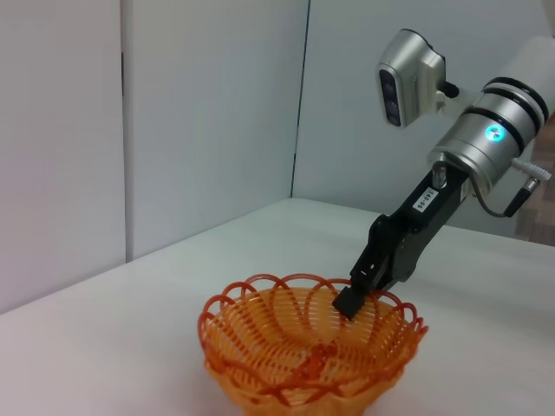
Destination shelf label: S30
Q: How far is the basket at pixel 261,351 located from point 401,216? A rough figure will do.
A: 14 cm
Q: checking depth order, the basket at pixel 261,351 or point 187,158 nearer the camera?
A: the basket at pixel 261,351
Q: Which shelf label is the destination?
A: The destination shelf label is S30.
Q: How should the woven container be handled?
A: Grip the rim gently and keep it level.
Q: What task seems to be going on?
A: A robot arm seems to be gripping or moving an orange basket by its rim.
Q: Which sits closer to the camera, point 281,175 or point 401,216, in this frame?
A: point 401,216
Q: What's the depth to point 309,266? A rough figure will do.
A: 60 cm
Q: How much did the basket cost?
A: Can't tell from the photo.
